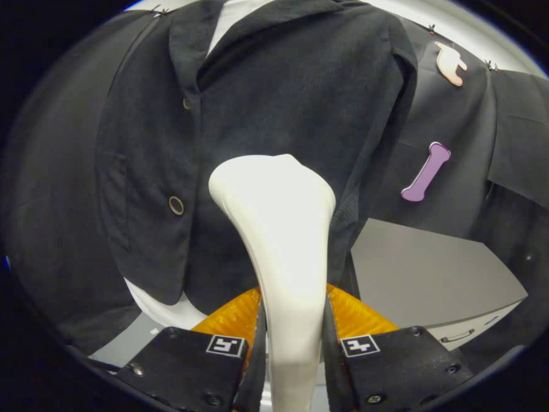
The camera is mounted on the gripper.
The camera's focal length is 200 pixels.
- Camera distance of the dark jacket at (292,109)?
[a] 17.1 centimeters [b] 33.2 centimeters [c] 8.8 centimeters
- a
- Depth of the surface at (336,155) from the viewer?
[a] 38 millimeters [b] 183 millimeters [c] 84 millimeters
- b
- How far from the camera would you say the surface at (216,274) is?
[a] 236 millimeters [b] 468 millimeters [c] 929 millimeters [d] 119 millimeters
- a
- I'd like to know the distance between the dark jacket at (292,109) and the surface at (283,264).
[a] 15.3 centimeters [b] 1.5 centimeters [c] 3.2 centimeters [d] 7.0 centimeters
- a
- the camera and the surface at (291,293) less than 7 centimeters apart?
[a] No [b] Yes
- a
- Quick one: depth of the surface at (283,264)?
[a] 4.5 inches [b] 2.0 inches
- a
